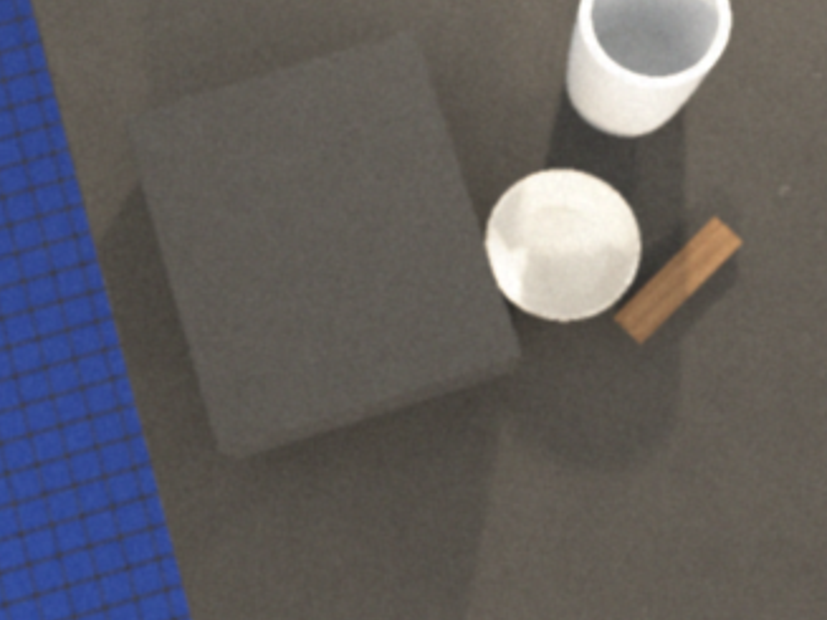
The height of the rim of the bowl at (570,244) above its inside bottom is 0.020 m.
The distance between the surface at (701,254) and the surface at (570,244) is 0.079 m.
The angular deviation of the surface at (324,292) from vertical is 90°.
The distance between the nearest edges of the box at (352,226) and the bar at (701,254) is 0.069 m.
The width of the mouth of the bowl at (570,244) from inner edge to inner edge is 0.087 m.
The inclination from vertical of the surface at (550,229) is 90°.
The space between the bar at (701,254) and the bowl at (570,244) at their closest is 0.013 m.
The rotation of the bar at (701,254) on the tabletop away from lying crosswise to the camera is 45°.
